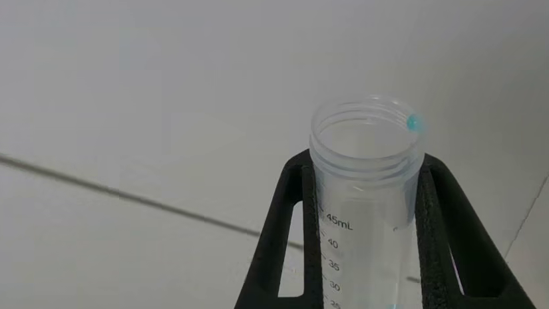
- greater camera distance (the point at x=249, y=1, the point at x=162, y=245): the point at x=162, y=245
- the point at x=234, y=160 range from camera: 0.347 m
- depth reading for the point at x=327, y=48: 0.305 m
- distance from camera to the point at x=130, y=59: 0.323 m
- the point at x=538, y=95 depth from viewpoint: 0.347 m
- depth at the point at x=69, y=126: 0.328 m
